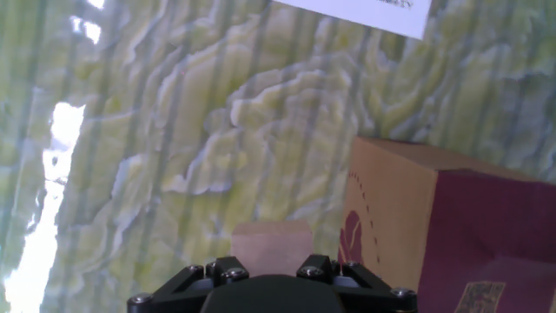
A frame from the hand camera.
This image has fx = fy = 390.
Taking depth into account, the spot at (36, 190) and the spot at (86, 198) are 6 cm apart.
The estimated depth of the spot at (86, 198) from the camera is 45 cm.
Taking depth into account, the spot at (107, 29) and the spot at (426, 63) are 36 cm apart.
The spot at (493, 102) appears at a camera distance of 46 cm.
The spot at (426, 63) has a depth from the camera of 45 cm.
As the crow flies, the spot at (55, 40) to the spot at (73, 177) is 15 cm.
